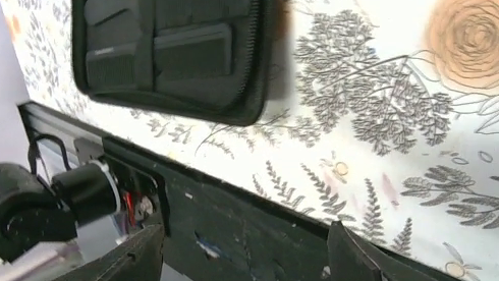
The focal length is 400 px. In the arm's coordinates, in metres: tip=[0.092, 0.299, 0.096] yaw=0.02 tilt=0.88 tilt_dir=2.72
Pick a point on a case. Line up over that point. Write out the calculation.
Case: pixel (175, 11)
Spot straight below the gripper: (374, 164)
Error right in the picture ≈ -0.132 m
Error up in the picture ≈ 0.061 m
Picture right, in the arm's axes = (cos(yaw), sin(yaw)) = (cos(0.02), sin(0.02)) = (1.000, 0.020)
Picture up, in the arm's axes = (-sin(yaw), cos(yaw)) = (-0.020, 1.000)
Move = error right × picture right + error up × picture up = -0.132 × (1.000, 0.020) + 0.061 × (-0.020, 1.000) = (-0.133, 0.058) m
New position = tip + move = (0.092, 0.299) + (-0.133, 0.058) = (-0.041, 0.357) m
Length of the move = √((-0.133)² + 0.058²) = 0.145 m
Lined up already (within 0.02 m)? 0.145 ≥ 0.02, so no
